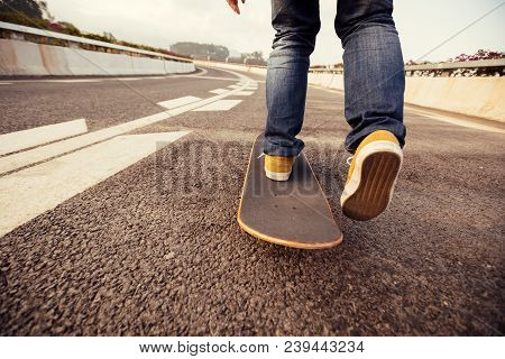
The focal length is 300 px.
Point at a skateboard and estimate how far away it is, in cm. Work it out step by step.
Pixel: (286, 206)
Endpoints: (246, 174), (337, 245)
Apparent size = √((337 - 246)² + (245 - 174)²) = 115 px
Physical size ≈ 24.0 cm
Distance from the camera = focal length × physical size / apparent size = 300 × 24.0 / 115 = 62.6 cm
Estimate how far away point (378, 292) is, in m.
0.497
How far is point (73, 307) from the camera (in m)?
0.452
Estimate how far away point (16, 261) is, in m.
0.496
